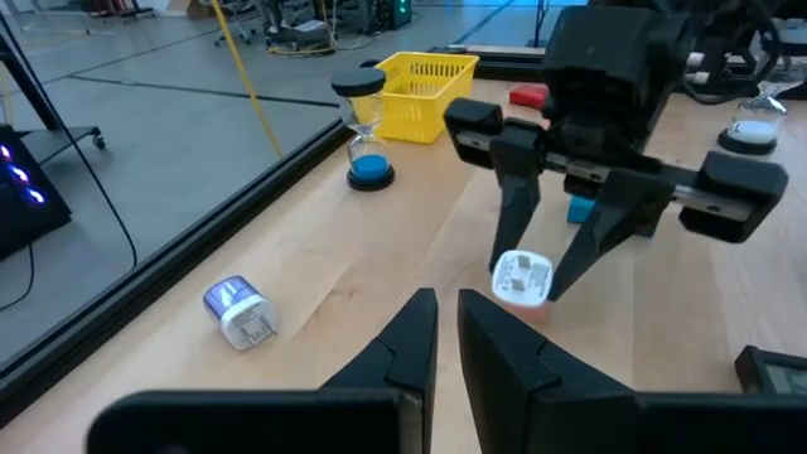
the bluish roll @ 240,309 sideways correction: Left 106 millimeters
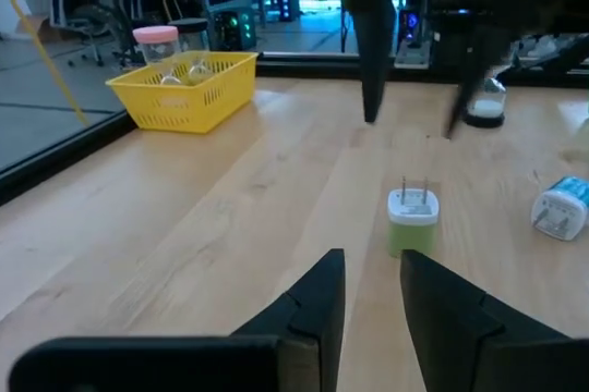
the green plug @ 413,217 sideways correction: Right 33 millimeters
